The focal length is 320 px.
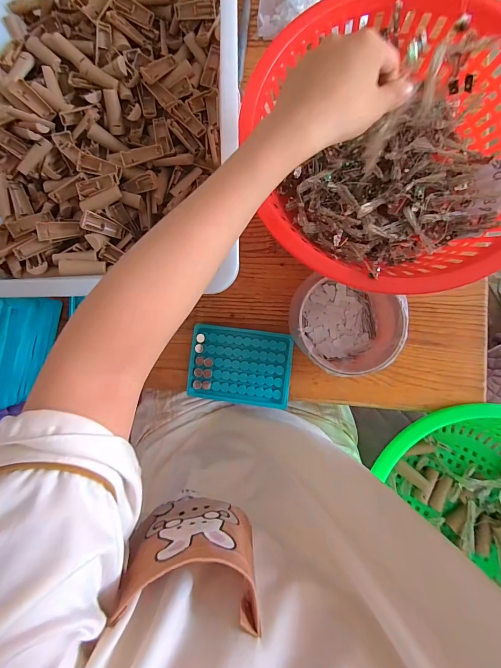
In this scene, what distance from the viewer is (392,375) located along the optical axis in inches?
17.34

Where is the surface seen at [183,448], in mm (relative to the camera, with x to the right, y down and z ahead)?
(-85, 140, 439)

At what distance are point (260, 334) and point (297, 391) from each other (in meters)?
0.09

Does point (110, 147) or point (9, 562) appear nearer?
point (9, 562)

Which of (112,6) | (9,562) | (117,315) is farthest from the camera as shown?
(112,6)

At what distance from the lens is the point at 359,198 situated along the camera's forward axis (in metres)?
0.38

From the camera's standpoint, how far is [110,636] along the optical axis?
0.607 feet

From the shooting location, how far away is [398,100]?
0.22 meters

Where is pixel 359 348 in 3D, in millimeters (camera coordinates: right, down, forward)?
(138, 12, 414)

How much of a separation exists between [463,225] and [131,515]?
0.42 metres

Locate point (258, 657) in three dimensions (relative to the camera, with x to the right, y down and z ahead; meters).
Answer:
(0.004, 0.172, 0.205)

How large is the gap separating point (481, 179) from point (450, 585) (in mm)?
404

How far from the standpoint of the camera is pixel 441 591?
243 mm

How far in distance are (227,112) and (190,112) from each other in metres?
0.08

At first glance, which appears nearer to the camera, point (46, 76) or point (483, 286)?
point (46, 76)

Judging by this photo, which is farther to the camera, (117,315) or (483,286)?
(483,286)

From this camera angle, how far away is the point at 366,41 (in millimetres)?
186

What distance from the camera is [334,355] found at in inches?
16.35

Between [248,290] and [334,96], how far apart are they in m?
0.28

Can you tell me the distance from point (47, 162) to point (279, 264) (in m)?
0.32

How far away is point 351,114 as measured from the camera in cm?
18.8

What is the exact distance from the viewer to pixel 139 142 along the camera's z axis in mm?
377

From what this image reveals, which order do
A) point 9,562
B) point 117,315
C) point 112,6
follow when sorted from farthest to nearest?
point 112,6 → point 117,315 → point 9,562
